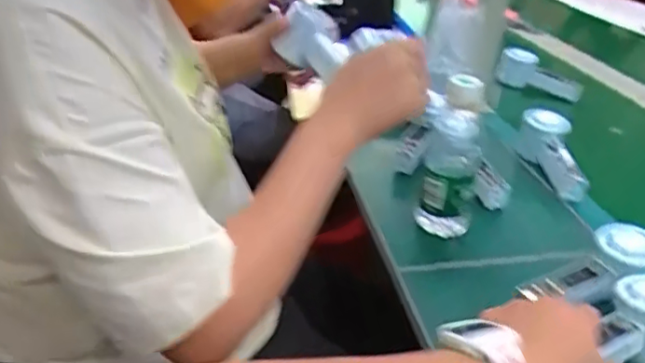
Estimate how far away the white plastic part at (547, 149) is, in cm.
81.9
